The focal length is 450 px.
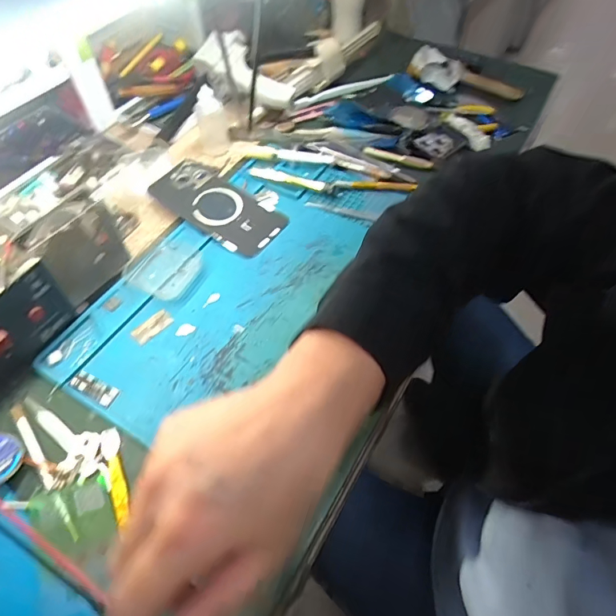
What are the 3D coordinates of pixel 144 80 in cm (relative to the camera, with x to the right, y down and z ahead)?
(-23.2, -32.4, 64.0)

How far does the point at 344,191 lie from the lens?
526mm

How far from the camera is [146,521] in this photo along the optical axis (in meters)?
0.188

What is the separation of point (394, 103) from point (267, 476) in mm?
533

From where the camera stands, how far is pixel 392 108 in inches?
22.87

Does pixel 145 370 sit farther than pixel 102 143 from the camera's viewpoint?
No

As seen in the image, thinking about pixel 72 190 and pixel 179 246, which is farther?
pixel 72 190

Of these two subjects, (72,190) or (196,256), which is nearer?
(196,256)

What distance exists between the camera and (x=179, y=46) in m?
0.686

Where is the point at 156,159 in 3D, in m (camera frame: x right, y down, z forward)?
(-0.186, -0.182, 0.552)

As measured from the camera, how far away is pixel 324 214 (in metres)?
0.513

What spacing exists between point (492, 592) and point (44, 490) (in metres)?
0.351

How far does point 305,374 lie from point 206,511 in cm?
7.8

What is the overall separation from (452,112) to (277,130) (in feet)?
0.757

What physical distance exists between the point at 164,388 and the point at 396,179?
0.349 metres

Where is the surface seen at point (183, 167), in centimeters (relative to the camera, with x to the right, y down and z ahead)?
(-14.9, -16.7, 53.5)

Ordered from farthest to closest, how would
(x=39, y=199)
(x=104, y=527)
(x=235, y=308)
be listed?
(x=39, y=199) > (x=235, y=308) > (x=104, y=527)

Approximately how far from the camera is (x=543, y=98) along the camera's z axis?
1.956 feet

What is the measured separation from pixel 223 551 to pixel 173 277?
1.037ft

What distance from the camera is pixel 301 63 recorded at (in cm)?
62.7

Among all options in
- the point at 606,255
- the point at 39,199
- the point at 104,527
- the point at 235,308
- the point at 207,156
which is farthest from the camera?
the point at 207,156

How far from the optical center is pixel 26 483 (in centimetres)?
34.2

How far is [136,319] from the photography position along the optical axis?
0.427 m
